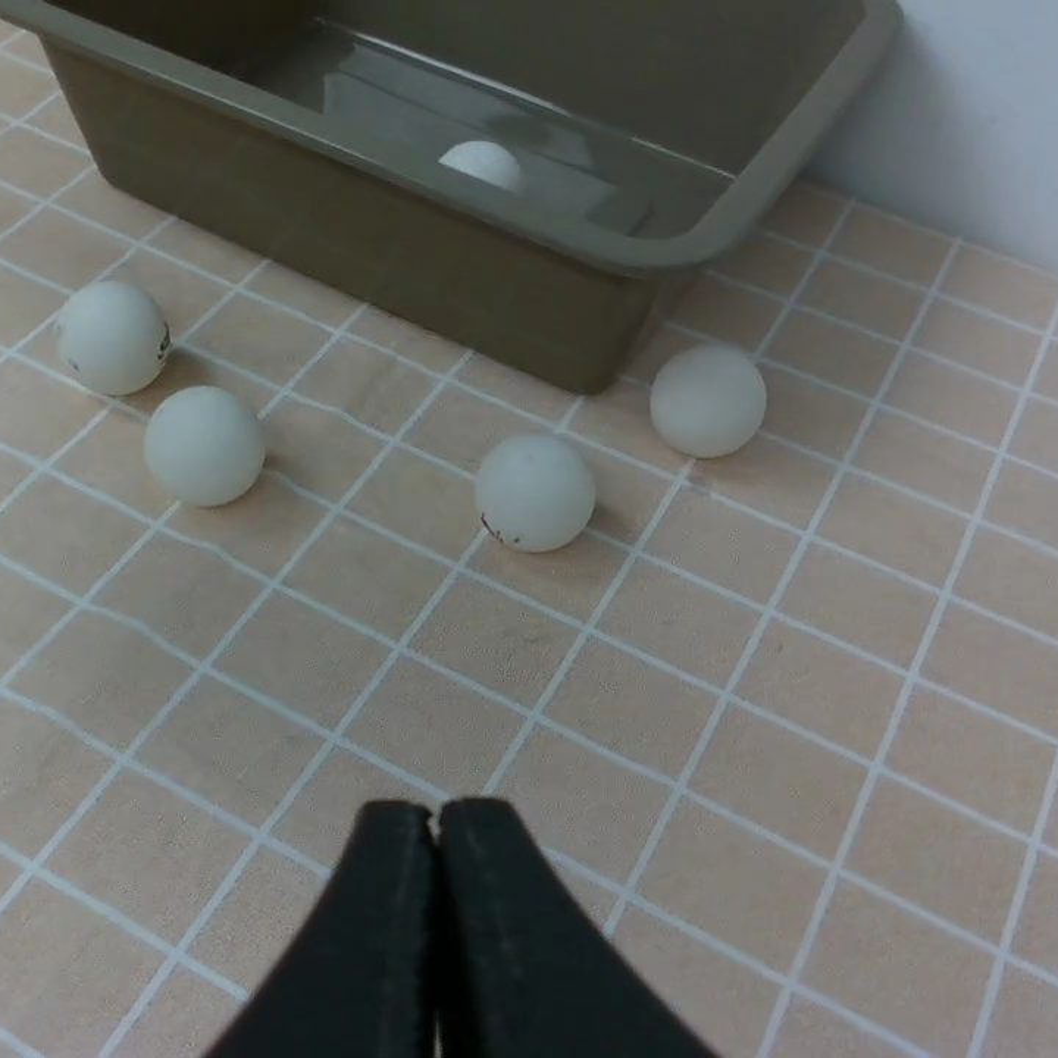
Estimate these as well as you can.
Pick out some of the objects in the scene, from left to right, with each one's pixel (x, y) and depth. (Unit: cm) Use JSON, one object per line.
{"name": "white ball", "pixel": [112, 337], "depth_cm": 46.2}
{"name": "white ball", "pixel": [204, 447], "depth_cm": 43.0}
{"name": "white ball", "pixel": [488, 162], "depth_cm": 53.5}
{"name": "white ball", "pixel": [535, 492], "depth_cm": 42.4}
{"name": "white ball", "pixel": [709, 400], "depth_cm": 46.0}

